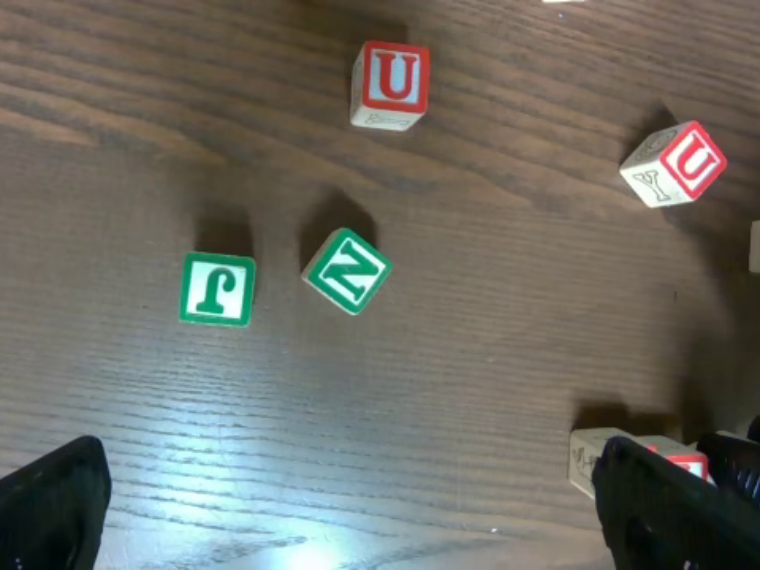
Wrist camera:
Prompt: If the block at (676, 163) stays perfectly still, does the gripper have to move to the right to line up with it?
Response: Yep.

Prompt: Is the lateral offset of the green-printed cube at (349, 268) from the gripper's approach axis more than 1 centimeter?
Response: Yep.

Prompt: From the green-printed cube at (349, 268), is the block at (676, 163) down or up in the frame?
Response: Up.

